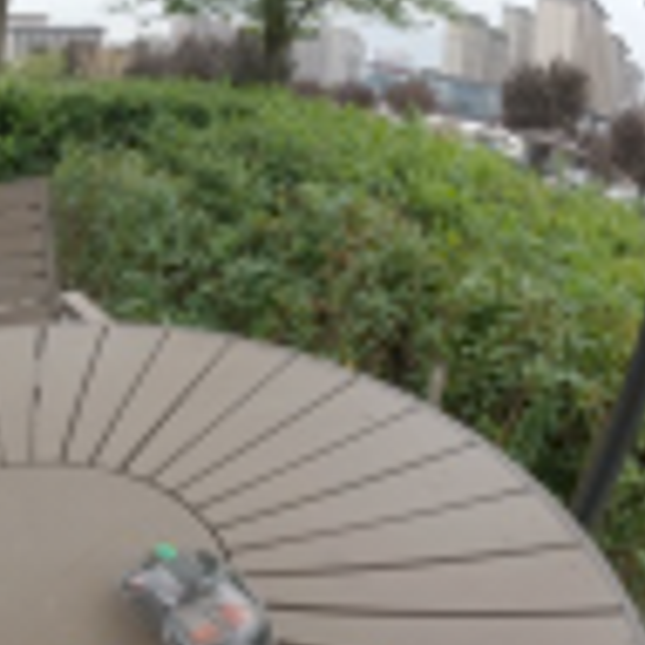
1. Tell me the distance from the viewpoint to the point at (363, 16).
599.3 cm, roughly.
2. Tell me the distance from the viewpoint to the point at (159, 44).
566.2 cm, roughly.
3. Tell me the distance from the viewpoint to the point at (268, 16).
603.0 cm, roughly.
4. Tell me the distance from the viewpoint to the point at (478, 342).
177.7 cm, roughly.
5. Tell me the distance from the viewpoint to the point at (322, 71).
639.0 cm, roughly.
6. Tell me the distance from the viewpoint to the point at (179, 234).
254.7 cm, roughly.
